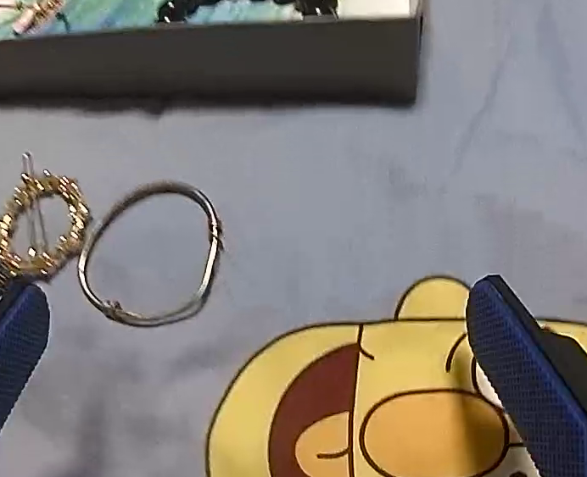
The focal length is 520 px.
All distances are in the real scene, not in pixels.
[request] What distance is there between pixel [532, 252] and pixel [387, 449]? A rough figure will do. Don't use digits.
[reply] three inches
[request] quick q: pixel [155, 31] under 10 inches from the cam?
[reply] yep
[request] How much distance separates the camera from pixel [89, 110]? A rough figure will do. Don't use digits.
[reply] eight inches
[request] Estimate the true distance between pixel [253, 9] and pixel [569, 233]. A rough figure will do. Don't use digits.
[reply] seven inches
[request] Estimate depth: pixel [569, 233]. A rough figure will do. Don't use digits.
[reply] six inches
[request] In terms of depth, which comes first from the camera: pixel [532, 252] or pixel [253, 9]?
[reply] pixel [532, 252]
